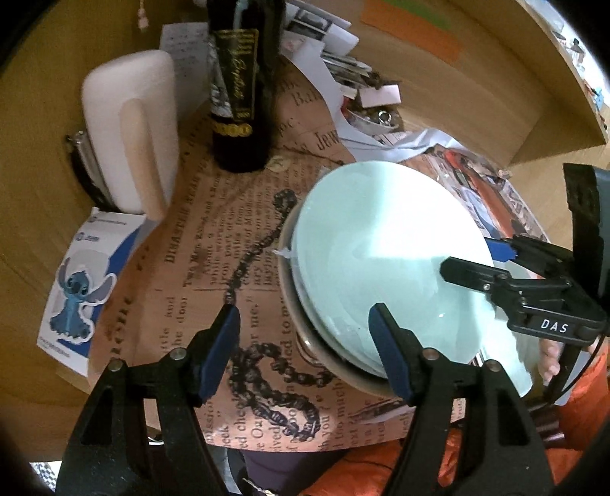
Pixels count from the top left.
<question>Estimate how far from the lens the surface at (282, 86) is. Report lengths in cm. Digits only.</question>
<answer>22.7</answer>
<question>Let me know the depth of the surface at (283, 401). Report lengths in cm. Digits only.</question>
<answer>12.5</answer>
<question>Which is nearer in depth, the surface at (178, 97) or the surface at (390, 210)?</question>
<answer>surface at (390, 210)</answer>
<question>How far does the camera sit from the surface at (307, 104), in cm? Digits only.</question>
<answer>24.5</answer>
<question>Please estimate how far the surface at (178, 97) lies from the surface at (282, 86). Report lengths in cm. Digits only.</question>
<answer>12.6</answer>
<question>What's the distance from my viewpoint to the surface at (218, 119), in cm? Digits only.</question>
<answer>19.8</answer>
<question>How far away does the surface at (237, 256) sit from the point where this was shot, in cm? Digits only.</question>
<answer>17.9</answer>
